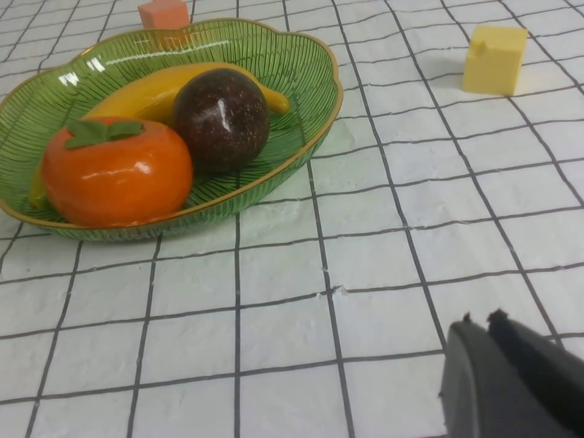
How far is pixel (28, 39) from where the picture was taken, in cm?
58.8 cm

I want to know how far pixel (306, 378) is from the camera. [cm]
24.7 cm

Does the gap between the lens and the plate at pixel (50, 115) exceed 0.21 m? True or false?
true

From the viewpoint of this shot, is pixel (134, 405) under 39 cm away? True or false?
true

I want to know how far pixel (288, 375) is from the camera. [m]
0.249 m

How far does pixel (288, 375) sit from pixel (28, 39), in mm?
513 mm

